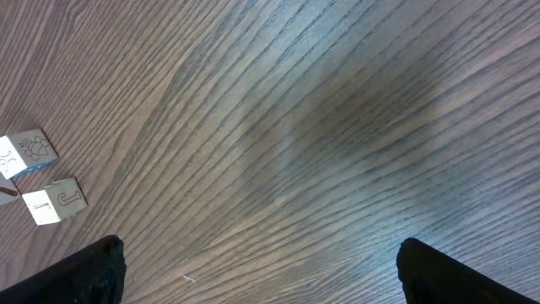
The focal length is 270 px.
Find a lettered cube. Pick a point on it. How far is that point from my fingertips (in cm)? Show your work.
Where the fingertips would meet: pixel (267, 251), depth ≈ 9.5 cm
Lettered cube: pixel (55, 202), depth ≈ 23.3 cm
Ahead = object depth - fingertip depth = 23.3 - 9.5 = 13.8 cm
Right of the fingertips ≈ -18.2 cm
Down from the fingertips ≈ 0.9 cm
Total distance = √(ahead² + right² + down²) = √(13.8² + (-18.2)² + 0.9²) = 22.9 cm
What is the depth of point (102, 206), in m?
0.256
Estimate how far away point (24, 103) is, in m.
0.243
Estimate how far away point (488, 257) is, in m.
0.179
